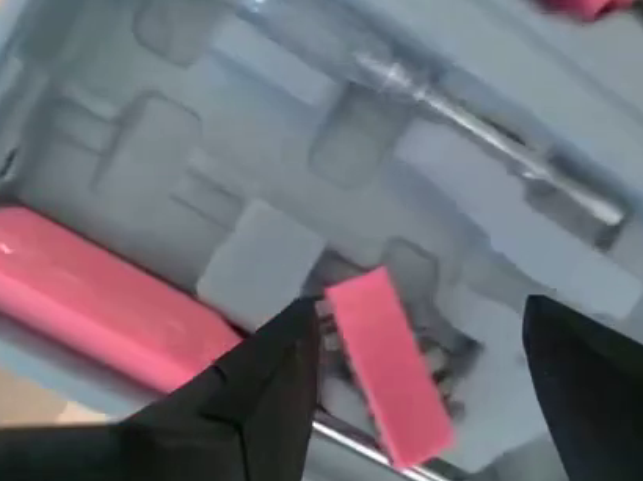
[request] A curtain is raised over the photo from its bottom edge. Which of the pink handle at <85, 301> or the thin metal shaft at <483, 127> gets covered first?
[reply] the pink handle
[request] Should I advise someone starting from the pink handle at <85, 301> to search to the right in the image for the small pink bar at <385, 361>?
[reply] yes
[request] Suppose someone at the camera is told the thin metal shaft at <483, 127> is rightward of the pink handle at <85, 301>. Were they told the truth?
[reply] yes
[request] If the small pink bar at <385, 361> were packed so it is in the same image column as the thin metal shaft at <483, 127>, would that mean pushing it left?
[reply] no
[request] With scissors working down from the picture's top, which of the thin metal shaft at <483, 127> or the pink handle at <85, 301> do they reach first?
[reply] the thin metal shaft
